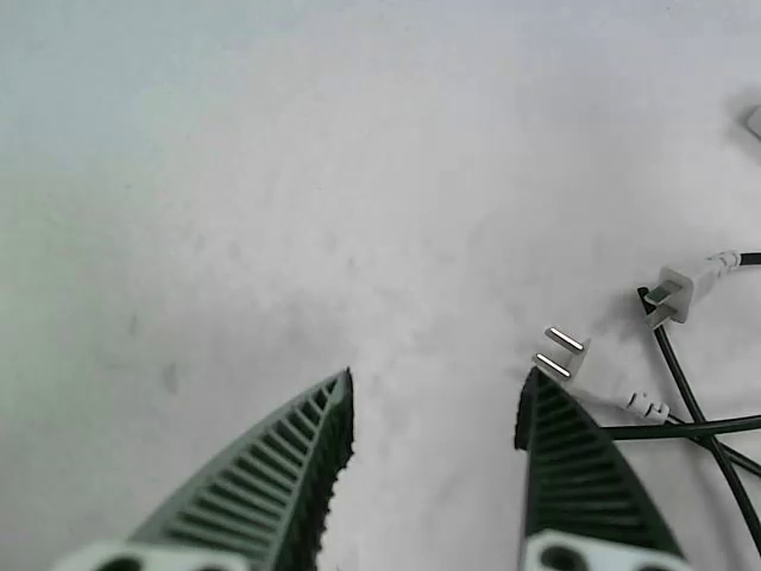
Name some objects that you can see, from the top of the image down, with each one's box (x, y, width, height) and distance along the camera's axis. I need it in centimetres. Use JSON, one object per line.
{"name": "white plastic object", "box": [646, 251, 95, 77], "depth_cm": 22.2}
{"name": "white plastic object", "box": [533, 327, 136, 98], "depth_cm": 20.6}
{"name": "black cable", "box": [667, 414, 94, 64], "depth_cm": 20.2}
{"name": "black cable", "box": [605, 415, 156, 25], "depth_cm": 20.1}

